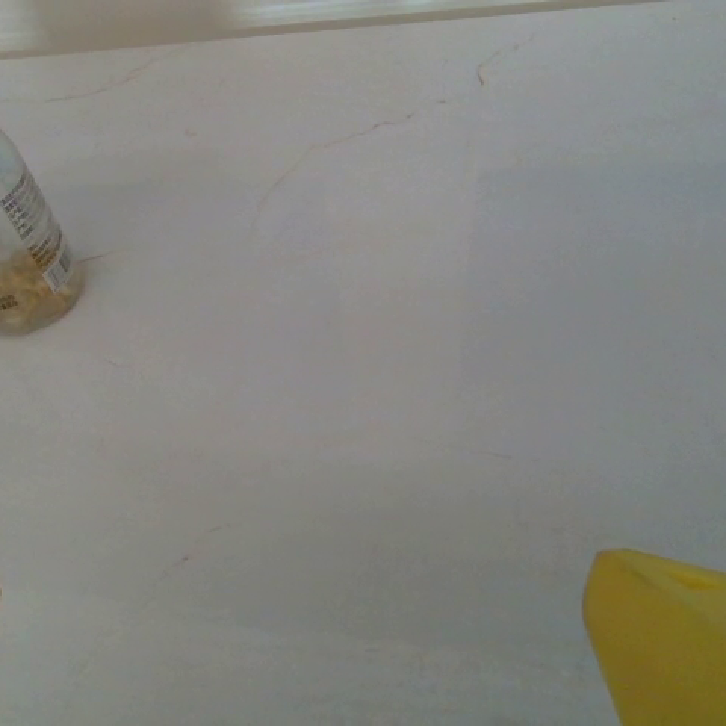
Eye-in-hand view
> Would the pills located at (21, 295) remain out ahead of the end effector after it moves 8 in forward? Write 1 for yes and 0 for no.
0
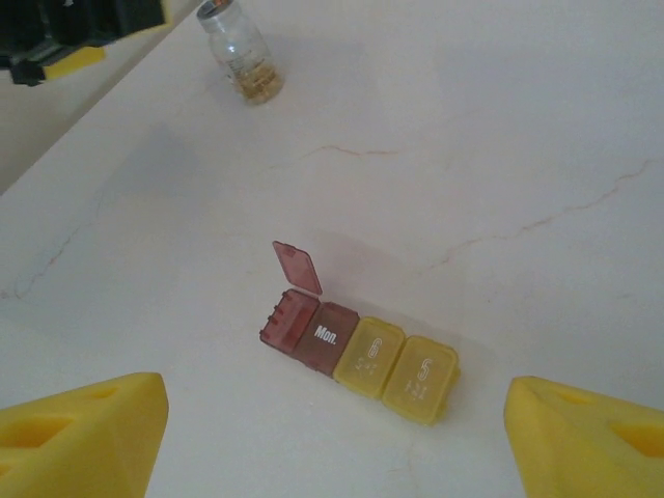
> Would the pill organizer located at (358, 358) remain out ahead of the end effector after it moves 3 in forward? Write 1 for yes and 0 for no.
1
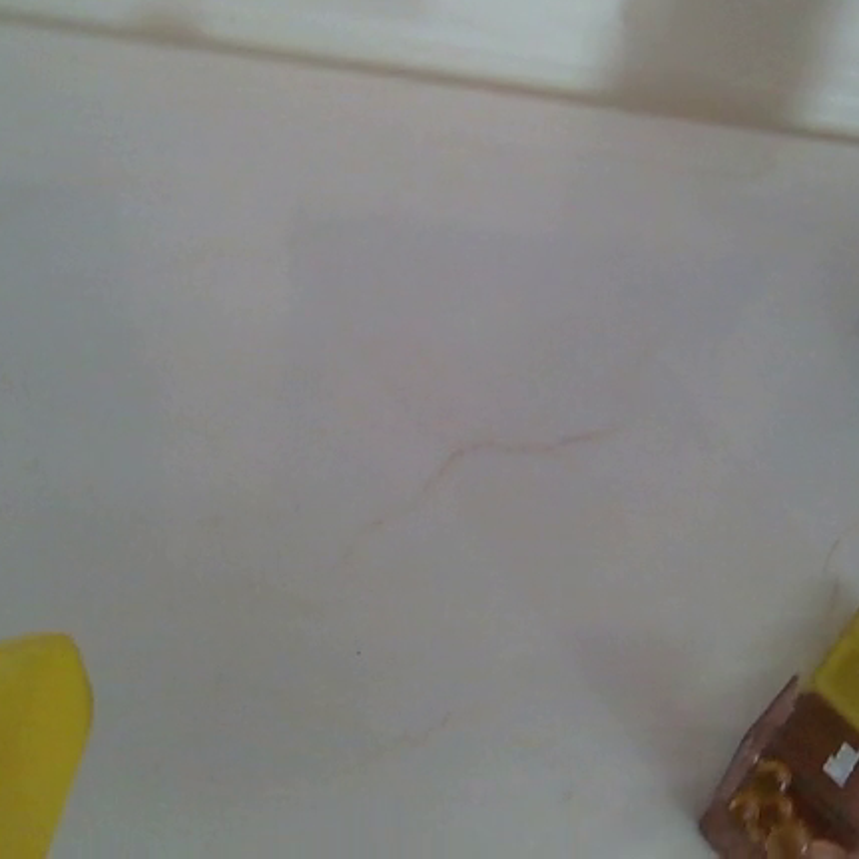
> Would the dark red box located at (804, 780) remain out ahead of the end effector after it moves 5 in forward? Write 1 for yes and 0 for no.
0
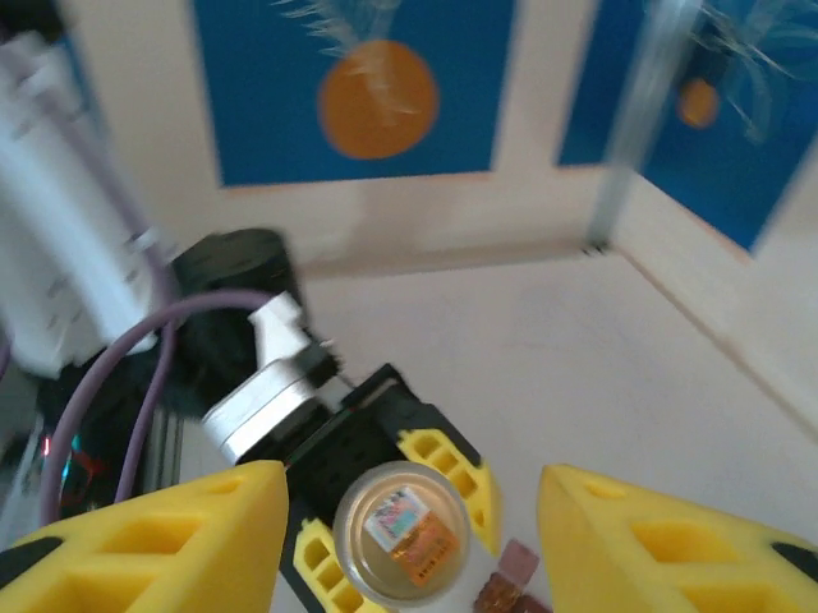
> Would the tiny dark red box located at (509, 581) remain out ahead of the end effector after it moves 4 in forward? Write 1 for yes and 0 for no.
1
